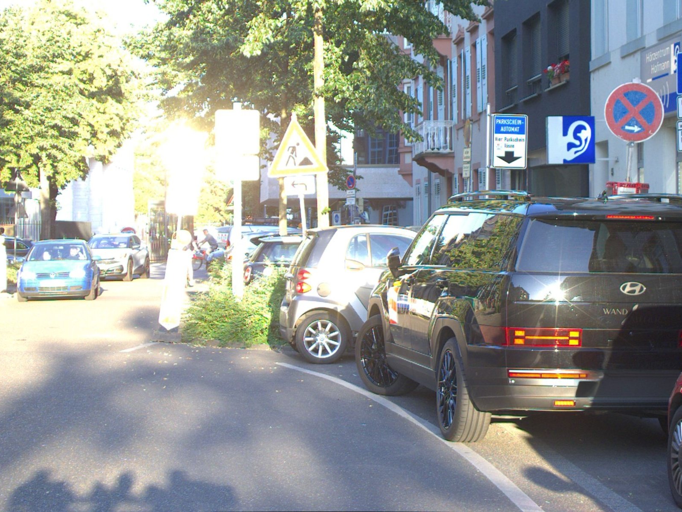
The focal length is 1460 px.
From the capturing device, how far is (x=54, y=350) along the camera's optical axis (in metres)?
18.1

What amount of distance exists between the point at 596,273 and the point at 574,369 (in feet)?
2.05

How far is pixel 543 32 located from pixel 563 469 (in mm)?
23411

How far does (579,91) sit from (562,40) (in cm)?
203

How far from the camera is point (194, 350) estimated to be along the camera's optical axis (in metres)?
18.4

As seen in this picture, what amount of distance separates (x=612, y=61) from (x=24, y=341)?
1178 cm

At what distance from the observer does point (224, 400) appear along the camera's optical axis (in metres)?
12.7

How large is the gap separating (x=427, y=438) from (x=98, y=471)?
2.60m

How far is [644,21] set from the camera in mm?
24213

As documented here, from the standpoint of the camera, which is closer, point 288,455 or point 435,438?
point 288,455

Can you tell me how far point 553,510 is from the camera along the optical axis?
794 cm

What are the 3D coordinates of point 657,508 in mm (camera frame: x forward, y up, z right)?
(8096, -1386, 1749)

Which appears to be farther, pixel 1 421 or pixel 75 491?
pixel 1 421

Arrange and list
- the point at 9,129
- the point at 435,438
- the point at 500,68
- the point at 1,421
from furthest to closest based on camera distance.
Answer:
1. the point at 9,129
2. the point at 500,68
3. the point at 1,421
4. the point at 435,438

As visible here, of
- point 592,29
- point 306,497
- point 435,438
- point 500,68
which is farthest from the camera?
point 500,68

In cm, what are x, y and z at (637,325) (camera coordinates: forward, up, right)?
(937, -44, 190)

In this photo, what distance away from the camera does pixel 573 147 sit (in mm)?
24685

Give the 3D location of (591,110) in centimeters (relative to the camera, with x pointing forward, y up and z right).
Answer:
(2672, 264, 457)

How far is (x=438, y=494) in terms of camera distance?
27.2ft

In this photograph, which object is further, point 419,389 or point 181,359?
point 181,359

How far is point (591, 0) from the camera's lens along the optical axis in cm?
2666

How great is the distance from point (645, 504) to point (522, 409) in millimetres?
1325

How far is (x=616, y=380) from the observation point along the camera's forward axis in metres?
9.24
